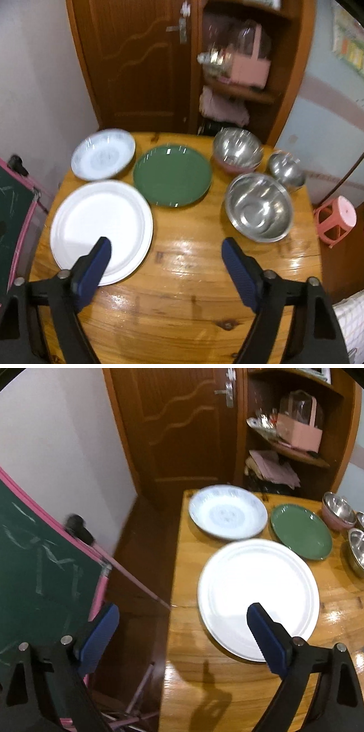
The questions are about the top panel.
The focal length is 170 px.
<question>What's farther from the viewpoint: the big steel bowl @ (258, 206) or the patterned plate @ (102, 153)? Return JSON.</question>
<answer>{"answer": "patterned plate"}</answer>
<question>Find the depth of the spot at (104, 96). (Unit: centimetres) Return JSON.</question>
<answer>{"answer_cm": 122.7}</answer>
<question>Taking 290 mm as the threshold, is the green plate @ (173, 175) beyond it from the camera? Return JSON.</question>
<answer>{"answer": true}</answer>
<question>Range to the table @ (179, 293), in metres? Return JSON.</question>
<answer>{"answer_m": 0.248}</answer>
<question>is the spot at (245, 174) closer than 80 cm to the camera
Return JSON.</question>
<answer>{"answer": true}</answer>
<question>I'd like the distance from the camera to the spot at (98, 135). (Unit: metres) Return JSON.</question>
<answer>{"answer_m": 0.442}</answer>
